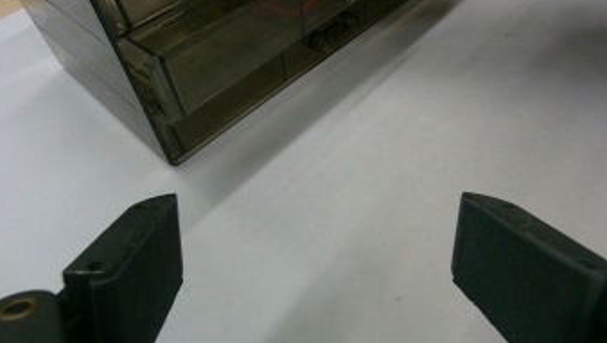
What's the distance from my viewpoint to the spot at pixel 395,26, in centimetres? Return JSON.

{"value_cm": 26.7}

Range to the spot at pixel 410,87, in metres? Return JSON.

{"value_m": 0.228}

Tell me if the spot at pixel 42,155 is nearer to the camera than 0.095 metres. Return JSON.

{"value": false}

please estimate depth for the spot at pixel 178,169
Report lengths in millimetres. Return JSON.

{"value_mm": 197}

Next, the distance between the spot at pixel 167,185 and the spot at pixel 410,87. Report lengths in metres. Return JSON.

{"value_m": 0.144}

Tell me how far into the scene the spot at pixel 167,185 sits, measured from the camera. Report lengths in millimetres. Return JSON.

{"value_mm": 190}

